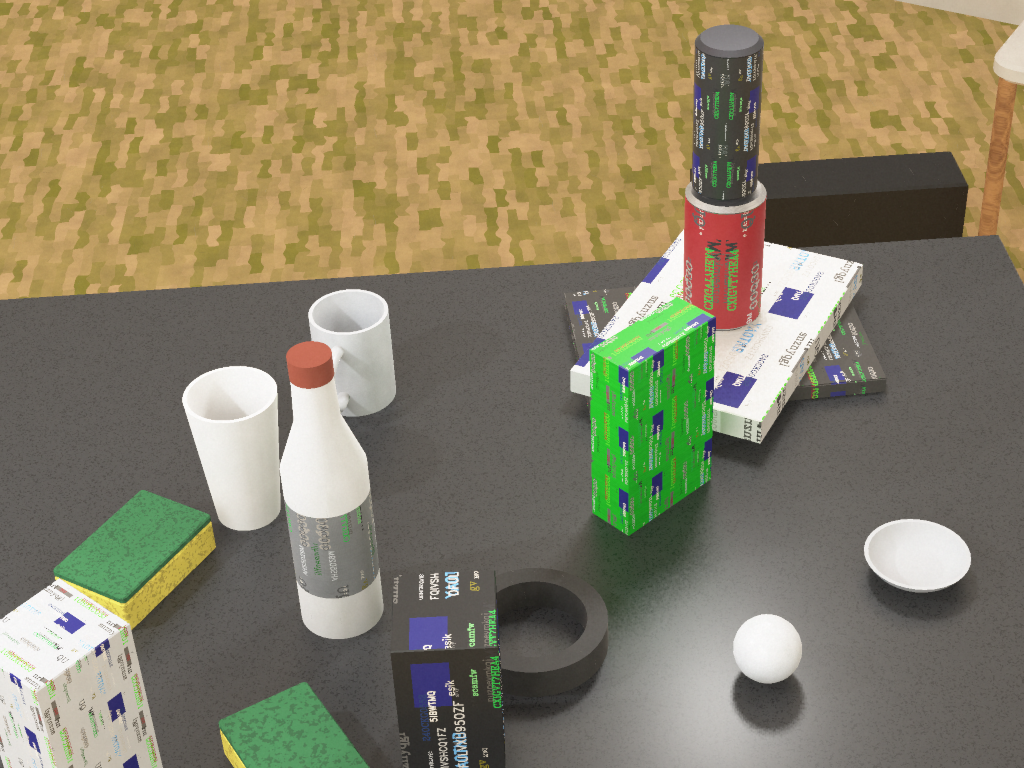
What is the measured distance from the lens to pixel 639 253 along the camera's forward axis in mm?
3176

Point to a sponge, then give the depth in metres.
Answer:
(139, 555), 1.337 metres

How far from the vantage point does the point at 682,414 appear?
53.64 inches

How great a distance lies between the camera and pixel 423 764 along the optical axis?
3.867 ft

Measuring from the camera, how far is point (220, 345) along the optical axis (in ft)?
5.270

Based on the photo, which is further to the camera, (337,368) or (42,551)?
(337,368)

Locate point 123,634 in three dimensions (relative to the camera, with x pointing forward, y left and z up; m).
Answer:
(1.024, 0.219, -0.141)

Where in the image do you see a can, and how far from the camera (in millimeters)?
[726, 112], 1410 millimeters

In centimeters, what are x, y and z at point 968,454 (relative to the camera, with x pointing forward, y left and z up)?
(144.5, -36.3, -5.6)

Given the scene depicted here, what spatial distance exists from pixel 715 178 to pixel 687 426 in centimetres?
21.1

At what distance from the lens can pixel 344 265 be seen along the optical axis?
318.3 cm

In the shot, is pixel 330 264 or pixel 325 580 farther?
pixel 330 264

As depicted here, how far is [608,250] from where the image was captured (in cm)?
318.8

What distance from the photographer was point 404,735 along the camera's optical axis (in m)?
1.162

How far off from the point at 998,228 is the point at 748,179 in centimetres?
186.9

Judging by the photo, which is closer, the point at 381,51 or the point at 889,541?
the point at 889,541

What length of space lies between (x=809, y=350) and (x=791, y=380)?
4.2 centimetres

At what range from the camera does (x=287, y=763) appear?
46.19 inches

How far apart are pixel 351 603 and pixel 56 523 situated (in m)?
0.280
